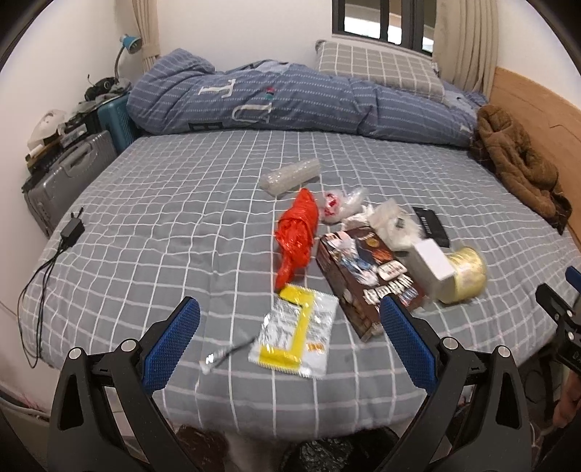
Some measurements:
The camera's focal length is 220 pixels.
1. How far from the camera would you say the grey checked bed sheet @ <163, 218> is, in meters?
0.407 meters
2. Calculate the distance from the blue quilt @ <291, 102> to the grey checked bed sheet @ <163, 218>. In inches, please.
23.0 inches
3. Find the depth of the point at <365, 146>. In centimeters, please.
70.7 centimeters
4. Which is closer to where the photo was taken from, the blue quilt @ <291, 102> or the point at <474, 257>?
the point at <474, 257>
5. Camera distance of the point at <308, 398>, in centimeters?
20.2 centimeters
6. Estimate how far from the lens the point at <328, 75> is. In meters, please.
0.682 meters
